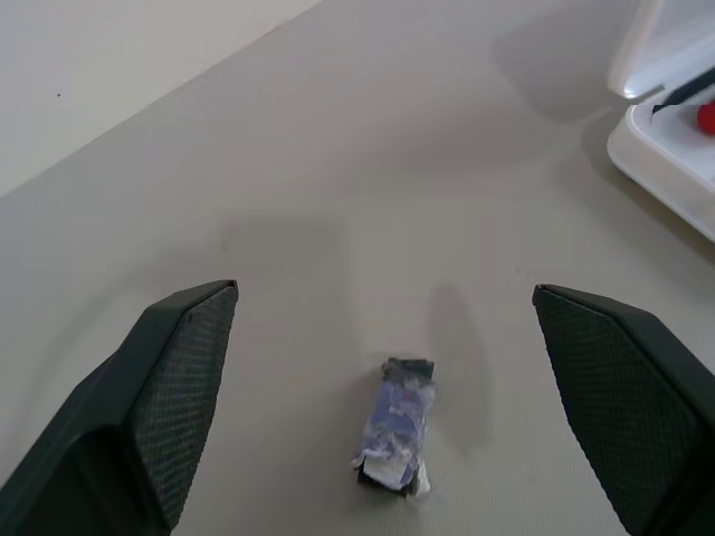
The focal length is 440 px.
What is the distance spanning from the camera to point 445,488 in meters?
0.12

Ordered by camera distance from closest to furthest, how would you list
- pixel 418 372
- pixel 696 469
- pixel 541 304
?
1. pixel 696 469
2. pixel 541 304
3. pixel 418 372

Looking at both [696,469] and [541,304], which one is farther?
[541,304]

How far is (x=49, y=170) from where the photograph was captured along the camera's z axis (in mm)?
220

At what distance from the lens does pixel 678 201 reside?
15.3cm

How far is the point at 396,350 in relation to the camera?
143mm

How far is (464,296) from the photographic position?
0.491 feet

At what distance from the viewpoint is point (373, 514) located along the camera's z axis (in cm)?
12.1

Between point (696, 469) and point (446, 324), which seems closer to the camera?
point (696, 469)

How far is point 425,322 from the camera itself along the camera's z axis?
0.15 metres

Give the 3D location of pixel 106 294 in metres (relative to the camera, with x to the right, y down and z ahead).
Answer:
(-0.099, 0.010, 0.174)

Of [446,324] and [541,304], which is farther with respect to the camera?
[446,324]

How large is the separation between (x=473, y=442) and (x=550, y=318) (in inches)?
1.93

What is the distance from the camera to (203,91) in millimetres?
234

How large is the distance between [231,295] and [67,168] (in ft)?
0.58

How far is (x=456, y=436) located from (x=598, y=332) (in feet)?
0.21

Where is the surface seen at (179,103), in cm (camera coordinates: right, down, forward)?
(-9.3, -8.7, 23.2)

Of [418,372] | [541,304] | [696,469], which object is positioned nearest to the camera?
[696,469]

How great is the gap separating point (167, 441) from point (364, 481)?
76mm

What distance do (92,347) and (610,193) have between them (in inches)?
7.92

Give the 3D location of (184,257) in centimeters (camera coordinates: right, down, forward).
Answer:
(-6.9, -0.5, 17.7)

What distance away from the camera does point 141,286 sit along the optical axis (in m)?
0.17
